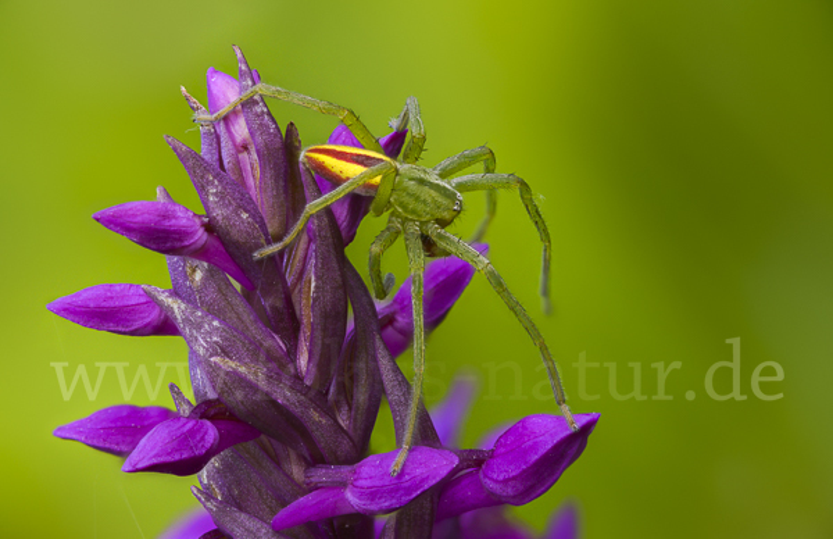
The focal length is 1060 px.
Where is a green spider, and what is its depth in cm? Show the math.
Location: (414, 217)
Opposite edges: (264, 84), (575, 428)
Span in pixels = √((575 - 264)² + (428 - 84)²) = 464 px
Actual span ≈ 3.1 cm
Distance = focal length × actual span / span in pixels = 1060 × 3.1 / 464 = 7.1 cm
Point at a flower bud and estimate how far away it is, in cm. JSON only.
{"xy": [114, 310], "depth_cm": 5.6}
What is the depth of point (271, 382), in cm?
5.2
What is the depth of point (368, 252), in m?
0.067
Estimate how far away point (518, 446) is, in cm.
5.1
